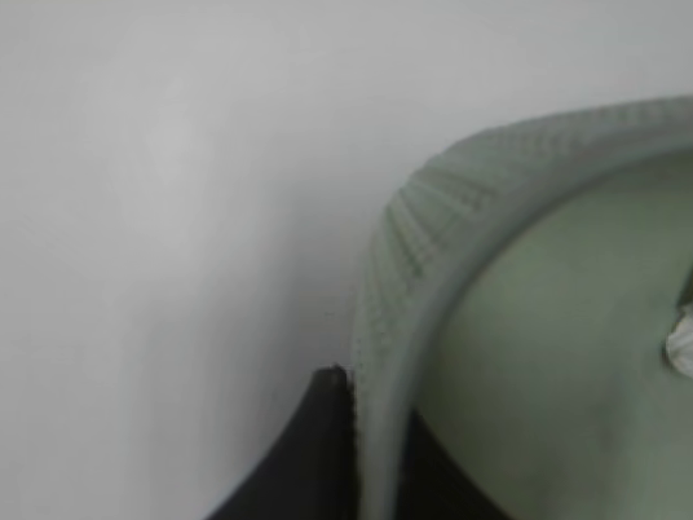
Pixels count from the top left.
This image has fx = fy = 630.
Estimate the camera's range to point column 318, row 353.
Answer:
24.3 centimeters
Please tell me the depth of point column 318, row 273 as seen from the camera.
Answer:
24.0 centimeters
Estimate depth: point column 221, row 430.
Answer:
24.3 centimeters
depth from camera for point column 203, row 287
Answer:
23.8 centimeters
depth of point column 371, row 151
Answer:
23.8 centimeters
